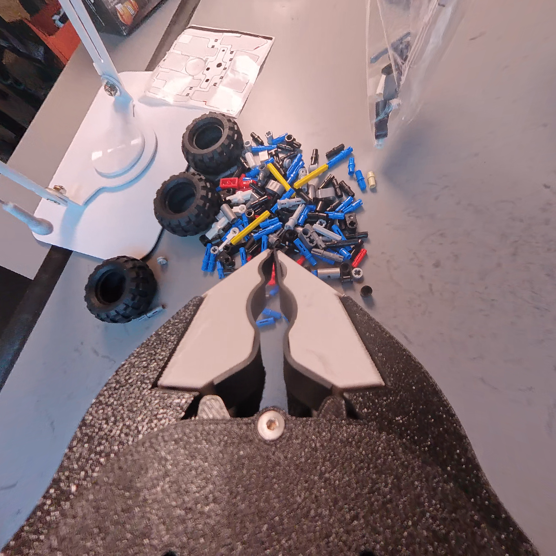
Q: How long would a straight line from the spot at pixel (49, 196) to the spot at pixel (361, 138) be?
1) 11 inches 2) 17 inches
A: 1
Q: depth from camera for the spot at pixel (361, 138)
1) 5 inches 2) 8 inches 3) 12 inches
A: 2
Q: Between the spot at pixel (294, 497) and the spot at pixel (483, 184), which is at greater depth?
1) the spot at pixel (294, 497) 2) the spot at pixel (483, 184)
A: 2
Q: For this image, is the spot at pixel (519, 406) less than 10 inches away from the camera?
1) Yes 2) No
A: 1
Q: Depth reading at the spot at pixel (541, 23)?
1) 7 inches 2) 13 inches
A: 1
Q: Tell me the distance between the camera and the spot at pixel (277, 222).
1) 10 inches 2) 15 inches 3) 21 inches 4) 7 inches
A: 4
